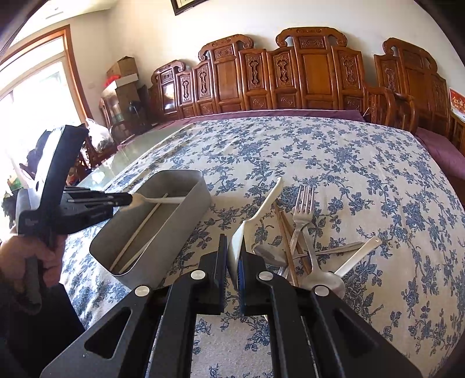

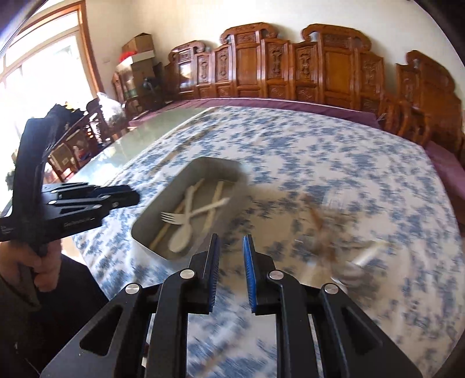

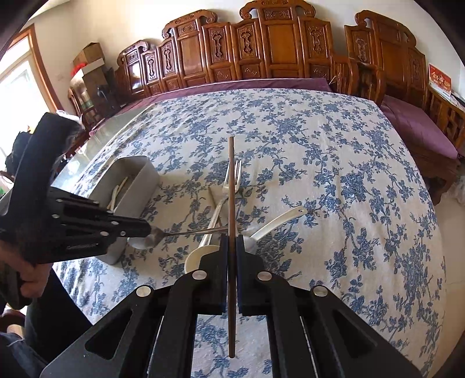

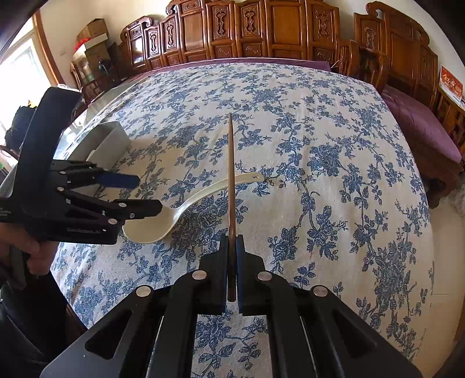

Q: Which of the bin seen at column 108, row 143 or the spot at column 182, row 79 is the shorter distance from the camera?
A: The bin seen at column 108, row 143.
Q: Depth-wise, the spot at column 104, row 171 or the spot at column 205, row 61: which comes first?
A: The spot at column 104, row 171.
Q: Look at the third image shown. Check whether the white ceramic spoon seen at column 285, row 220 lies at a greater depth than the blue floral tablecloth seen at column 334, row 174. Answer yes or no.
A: No.
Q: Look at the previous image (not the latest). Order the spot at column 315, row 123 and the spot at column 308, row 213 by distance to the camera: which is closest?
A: The spot at column 308, row 213.
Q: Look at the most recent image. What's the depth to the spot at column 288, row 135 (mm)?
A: 253 mm.
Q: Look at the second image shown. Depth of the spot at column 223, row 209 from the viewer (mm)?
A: 247 mm.
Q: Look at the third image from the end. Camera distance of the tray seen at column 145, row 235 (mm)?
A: 265 mm.
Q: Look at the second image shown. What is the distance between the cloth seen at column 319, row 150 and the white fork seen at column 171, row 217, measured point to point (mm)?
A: 375 mm.
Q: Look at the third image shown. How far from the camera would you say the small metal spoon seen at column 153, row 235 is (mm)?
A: 192 mm.
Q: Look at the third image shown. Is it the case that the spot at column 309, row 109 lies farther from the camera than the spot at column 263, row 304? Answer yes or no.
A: Yes.
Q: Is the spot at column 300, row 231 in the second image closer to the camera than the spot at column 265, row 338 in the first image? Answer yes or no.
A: No.
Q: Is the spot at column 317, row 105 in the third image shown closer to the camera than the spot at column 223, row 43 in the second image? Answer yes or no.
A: Yes.
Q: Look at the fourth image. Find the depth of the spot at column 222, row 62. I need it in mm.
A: 918 mm.
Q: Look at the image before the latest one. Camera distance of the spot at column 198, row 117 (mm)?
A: 490 mm.
